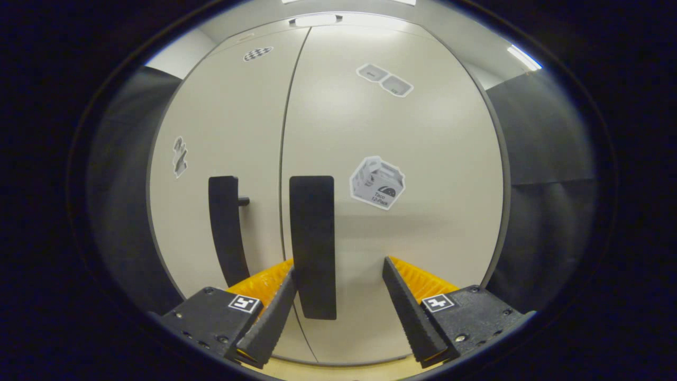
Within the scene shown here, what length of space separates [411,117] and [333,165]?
0.305 feet

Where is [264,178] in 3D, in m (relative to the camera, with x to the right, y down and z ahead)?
(-0.069, -0.017, 0.144)

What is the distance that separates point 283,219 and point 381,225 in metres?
0.09

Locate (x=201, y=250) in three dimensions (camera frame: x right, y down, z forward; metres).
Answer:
(-0.173, 0.079, 0.150)

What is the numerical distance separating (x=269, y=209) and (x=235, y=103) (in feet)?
0.48

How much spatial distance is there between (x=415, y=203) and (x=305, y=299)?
0.445ft

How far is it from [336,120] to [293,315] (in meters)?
0.25

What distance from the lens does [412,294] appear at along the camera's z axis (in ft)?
0.25

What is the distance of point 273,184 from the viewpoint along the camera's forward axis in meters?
0.14

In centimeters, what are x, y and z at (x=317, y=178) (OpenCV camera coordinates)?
(-1.5, -1.2, 11.0)

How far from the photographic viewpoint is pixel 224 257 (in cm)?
10.4

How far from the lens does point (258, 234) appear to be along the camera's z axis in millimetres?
147

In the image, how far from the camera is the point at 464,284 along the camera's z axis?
145 mm

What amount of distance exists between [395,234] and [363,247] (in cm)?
3.2

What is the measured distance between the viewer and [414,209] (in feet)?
0.47

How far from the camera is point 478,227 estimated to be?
0.14 m

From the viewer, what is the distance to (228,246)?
10.5 centimetres

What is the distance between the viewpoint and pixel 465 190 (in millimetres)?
140
